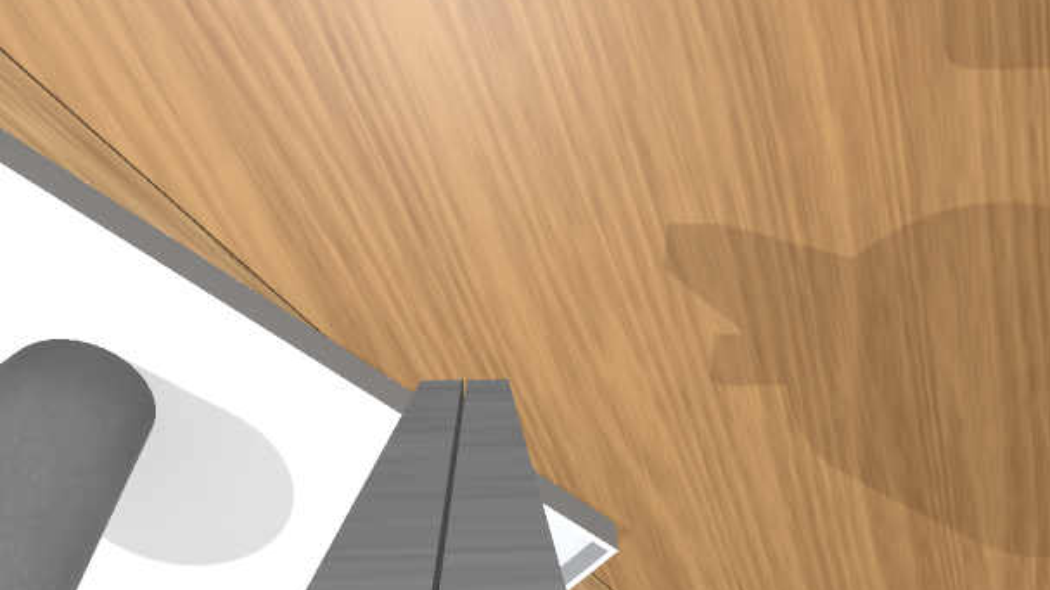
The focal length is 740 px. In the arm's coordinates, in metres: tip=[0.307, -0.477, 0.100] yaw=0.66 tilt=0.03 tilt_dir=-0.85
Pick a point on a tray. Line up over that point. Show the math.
Tray: at (224, 414)
Spot straight below the gripper: (495, 153)
Error right in the image ≈ -0.089 m
Error up in the image ≈ -0.085 m
Image right, in the arm's axes = (cos(yaw), sin(yaw)) = (cos(0.66), sin(0.66)) = (0.790, 0.613)
Image up, in the arm's axes = (-sin(yaw), cos(yaw)) = (-0.613, 0.790)
Move = error right · image right + error up · image up = -0.089 · (0.790, 0.613) + (-0.085) · (-0.613, 0.790) = (-0.018, -0.122) m
Target = tip + move = (0.307, -0.477) + (-0.018, -0.122) = (0.289, -0.599) m
Length of the move = √((-0.018)² + (-0.122)²) = 0.123 m
Lined up before moving (within 0.02 m)? 0.123 ≥ 0.02, so no
